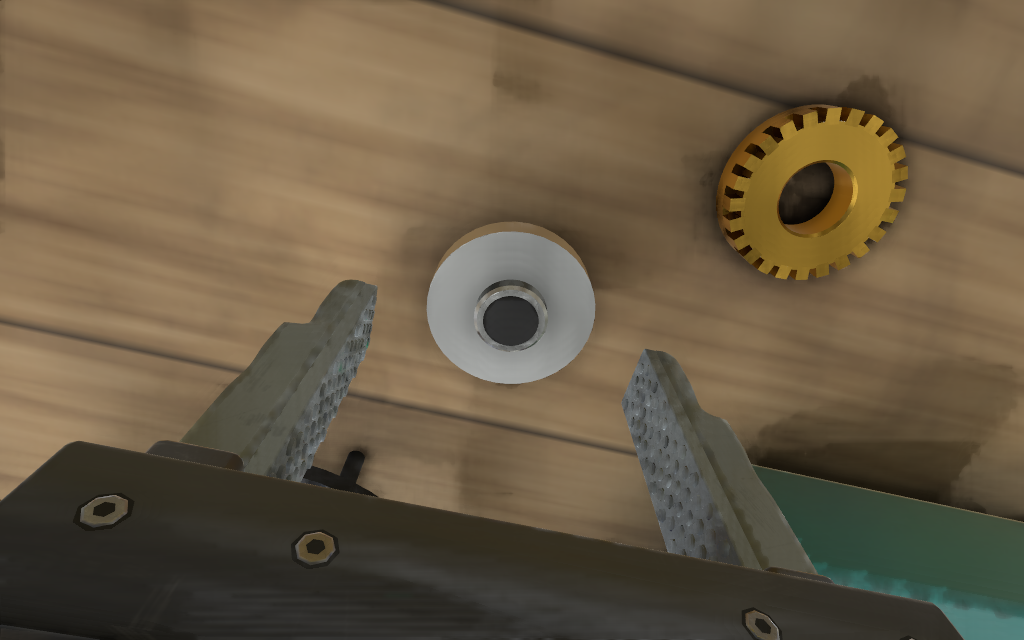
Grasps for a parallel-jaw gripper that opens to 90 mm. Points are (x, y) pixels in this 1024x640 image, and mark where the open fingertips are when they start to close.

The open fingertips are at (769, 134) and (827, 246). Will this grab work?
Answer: No

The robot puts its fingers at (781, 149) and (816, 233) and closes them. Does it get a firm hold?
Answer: No

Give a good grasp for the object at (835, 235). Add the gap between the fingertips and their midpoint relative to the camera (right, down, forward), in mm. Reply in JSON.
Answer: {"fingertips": [[738, 286], [878, 78]], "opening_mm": 82, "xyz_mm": [106, -47, 195]}

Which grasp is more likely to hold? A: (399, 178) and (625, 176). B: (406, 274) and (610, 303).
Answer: B

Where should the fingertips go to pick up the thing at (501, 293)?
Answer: [[407, 282], [613, 285]]

